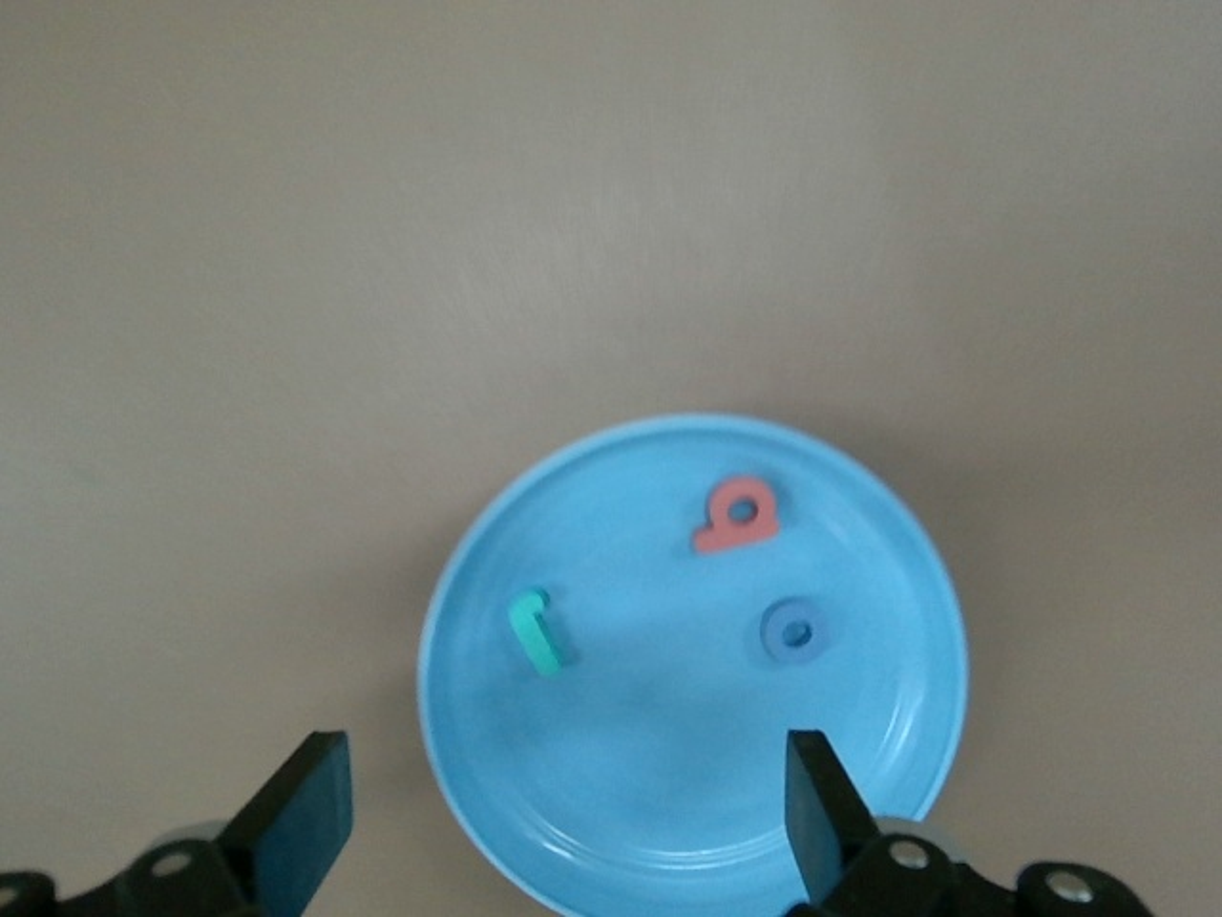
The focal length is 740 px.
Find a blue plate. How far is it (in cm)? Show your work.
Pixel: (604, 744)
Edges: (421, 665), (967, 665)
Size in pixels = 967 - 421 = 546 px
Physical size ≈ 19.7 cm
Depth = focal length · physical size / size in pixels = 740 · 19.7 / 546 = 26.7 cm
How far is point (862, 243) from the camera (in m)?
0.277
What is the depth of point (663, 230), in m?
0.275
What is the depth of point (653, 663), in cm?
28.6
